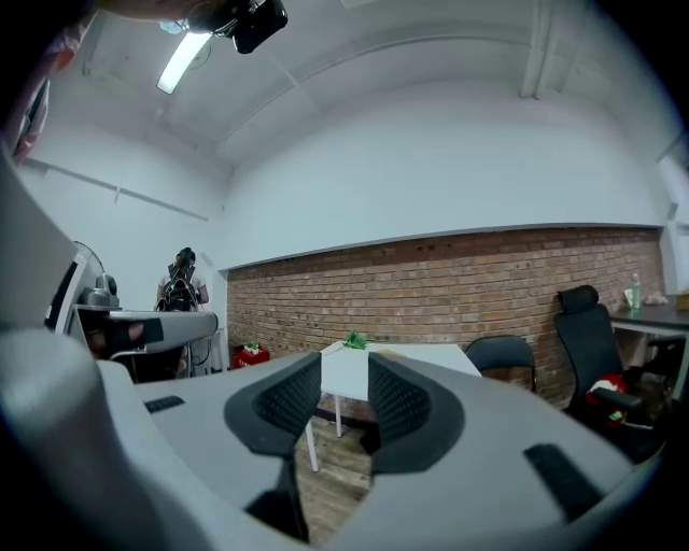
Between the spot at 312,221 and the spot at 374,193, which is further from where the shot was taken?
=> the spot at 312,221
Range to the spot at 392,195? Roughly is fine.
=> around 0.97 metres
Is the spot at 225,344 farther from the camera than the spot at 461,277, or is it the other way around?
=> the spot at 225,344
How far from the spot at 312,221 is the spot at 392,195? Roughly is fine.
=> around 0.62 metres
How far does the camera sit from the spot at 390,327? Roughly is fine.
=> around 1.01 metres
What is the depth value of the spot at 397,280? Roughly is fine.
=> around 1.03 metres
